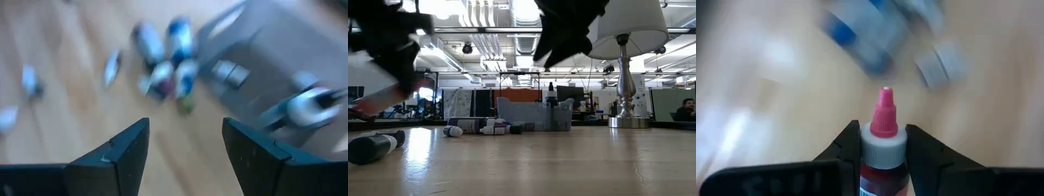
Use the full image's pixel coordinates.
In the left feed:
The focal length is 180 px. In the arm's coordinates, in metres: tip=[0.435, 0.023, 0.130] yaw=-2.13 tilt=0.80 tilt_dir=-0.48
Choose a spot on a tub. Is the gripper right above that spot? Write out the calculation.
Tub: at (261, 49)
Going straight down, the gripper lands at: (189, 156)
Gap right in the image ≈ 0.124 m
Gap up in the image ≈ 0.169 m
Image right, in the arm's axes = (cos(yaw), sin(yaw)) = (cos(-2.13), sin(-2.13)) = (-0.531, -0.848)
Image up, in the arm's axes = (-sin(yaw), cos(yaw)) = (0.848, -0.531)
Move = gap right * image right + gap up * image up = 0.124 * (-0.531, -0.848) + 0.169 * (0.848, -0.531) = (0.077, -0.195) m
New position = tip + move = (0.435, 0.023) + (0.077, -0.195) = (0.512, -0.172) m
Distance to move = sqrt(0.077^2 + (-0.195)^2) = 0.210 m
Lined up (within 0.02 m)? 0.210 >= 0.02, so no
